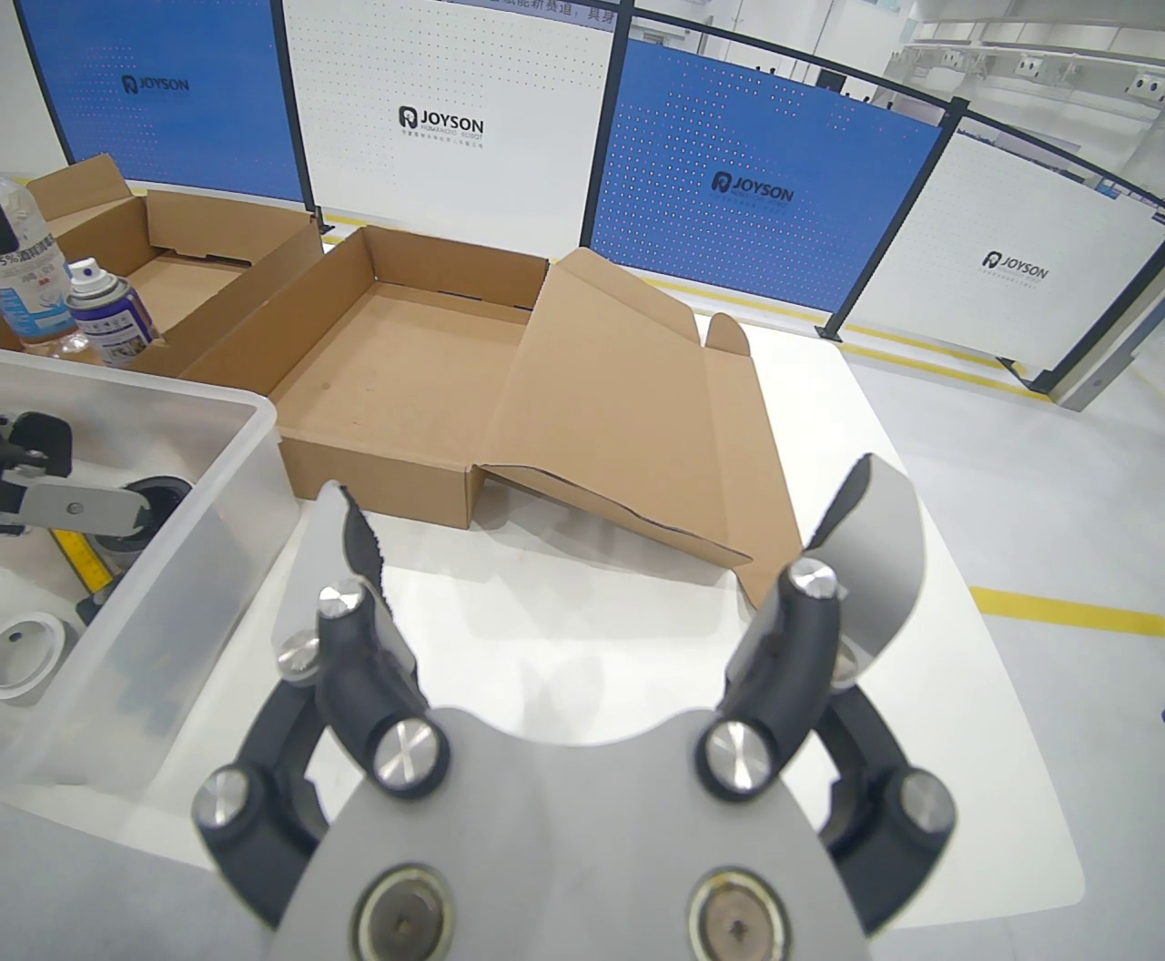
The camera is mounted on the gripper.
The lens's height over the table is 0.277 metres.
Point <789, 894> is 0.214 metres above the table.
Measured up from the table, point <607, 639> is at 0.000 metres.
